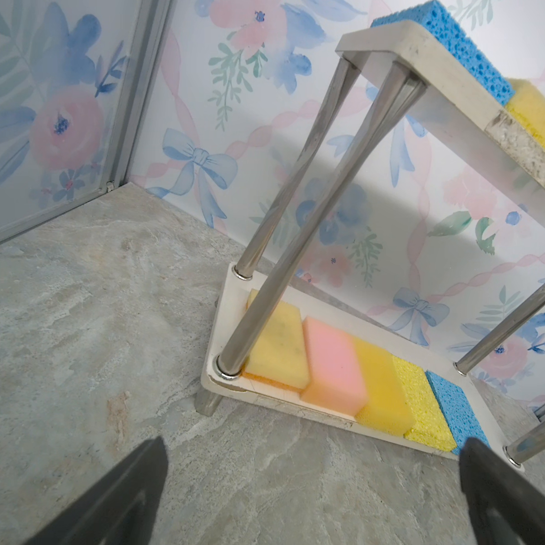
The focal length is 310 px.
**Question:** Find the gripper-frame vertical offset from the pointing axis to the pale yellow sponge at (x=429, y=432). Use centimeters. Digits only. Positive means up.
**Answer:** -23.5

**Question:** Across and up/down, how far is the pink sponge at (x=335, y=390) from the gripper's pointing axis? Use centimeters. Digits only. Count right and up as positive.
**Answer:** +2.8, -15.4

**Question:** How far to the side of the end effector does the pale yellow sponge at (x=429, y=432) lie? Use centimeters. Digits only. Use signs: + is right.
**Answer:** +14.7

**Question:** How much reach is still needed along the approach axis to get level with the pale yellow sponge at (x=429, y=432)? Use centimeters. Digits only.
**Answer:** 19.2

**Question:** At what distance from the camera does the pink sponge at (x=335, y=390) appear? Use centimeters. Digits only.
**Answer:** 32.2

